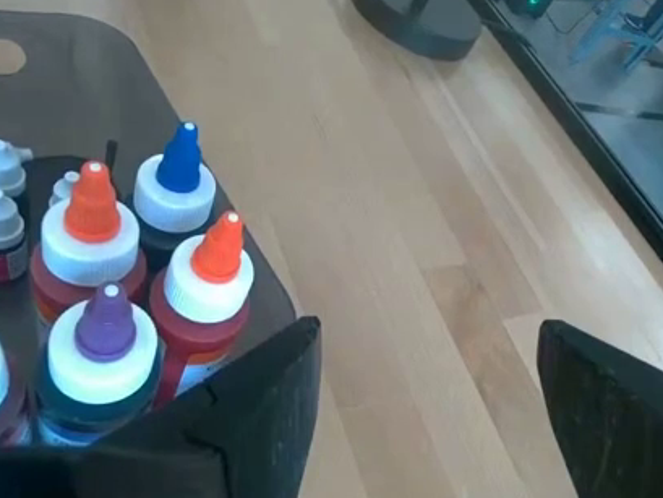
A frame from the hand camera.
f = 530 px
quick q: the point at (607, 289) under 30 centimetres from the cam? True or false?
false
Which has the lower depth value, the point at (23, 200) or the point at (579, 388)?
the point at (579, 388)
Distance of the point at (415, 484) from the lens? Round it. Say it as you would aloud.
twenty-six centimetres
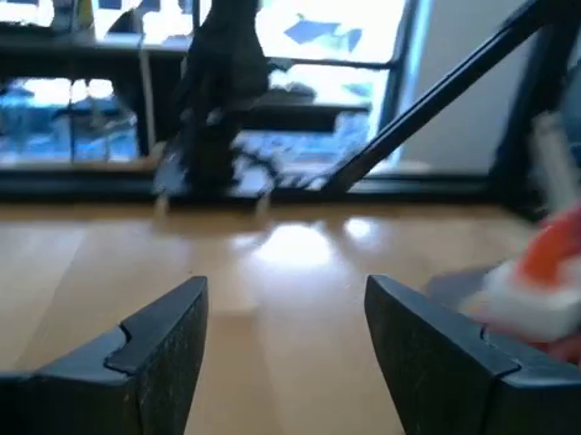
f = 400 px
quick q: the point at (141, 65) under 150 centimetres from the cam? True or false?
true
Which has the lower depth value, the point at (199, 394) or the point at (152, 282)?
the point at (199, 394)
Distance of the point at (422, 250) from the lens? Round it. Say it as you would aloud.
thirty-nine centimetres
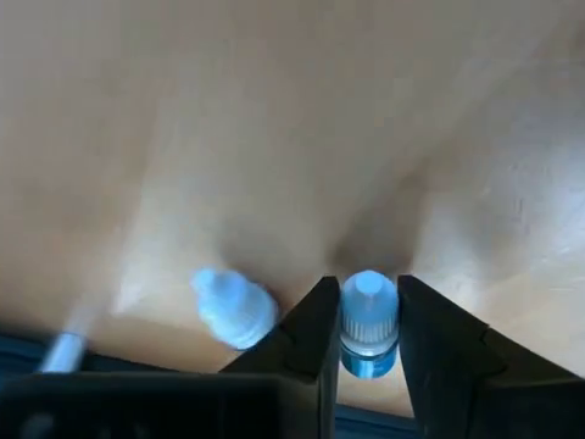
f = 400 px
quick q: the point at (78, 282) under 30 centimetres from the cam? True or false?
true
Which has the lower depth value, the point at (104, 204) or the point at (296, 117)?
the point at (296, 117)
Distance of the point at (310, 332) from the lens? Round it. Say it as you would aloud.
seven centimetres
